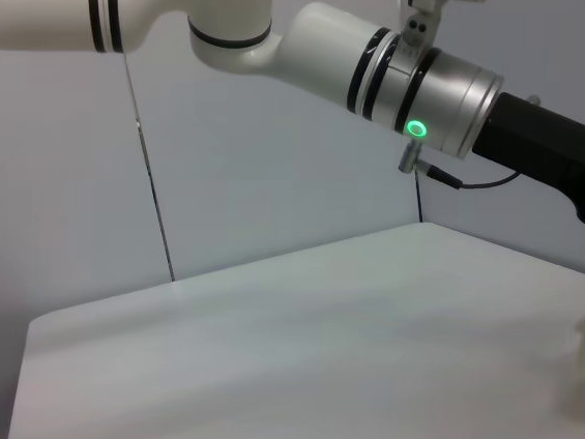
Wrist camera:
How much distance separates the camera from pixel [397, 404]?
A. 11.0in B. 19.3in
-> B
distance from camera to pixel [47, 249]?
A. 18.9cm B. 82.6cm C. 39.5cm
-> B
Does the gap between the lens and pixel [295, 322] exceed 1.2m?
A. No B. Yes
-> A
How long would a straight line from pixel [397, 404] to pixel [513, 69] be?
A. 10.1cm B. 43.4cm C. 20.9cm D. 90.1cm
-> B
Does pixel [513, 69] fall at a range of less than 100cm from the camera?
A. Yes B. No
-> A
